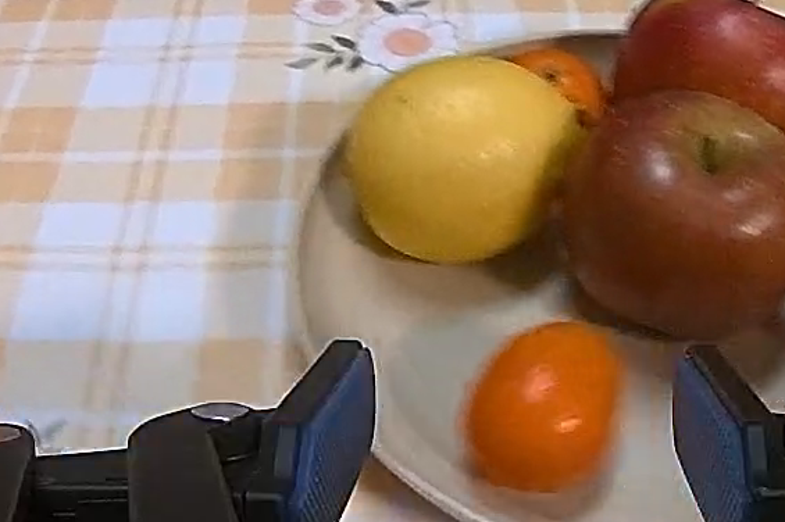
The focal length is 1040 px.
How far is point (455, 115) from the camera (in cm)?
26.8
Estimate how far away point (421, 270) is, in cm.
28.8
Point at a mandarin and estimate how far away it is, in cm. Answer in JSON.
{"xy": [543, 404], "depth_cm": 22.3}
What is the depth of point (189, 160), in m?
0.33
